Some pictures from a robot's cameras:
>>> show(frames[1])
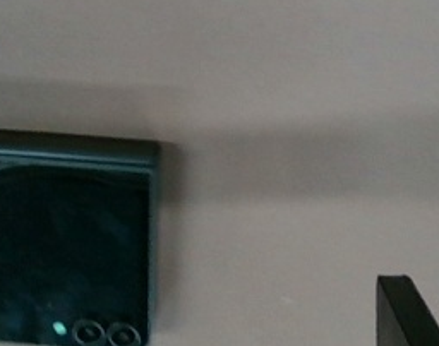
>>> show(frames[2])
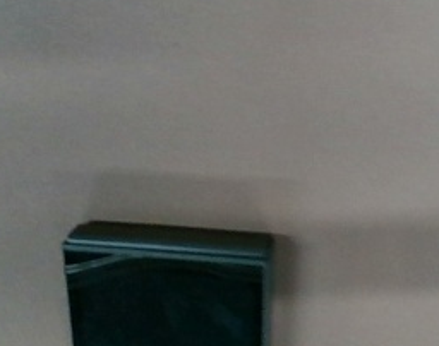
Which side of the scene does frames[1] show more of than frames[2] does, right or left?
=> right
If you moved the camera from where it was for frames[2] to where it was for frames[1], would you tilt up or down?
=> down
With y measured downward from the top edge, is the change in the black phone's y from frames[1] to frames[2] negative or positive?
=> positive
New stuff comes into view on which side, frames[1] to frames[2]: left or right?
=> left
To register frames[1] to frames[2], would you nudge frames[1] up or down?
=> down
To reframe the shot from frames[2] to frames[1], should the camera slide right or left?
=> right
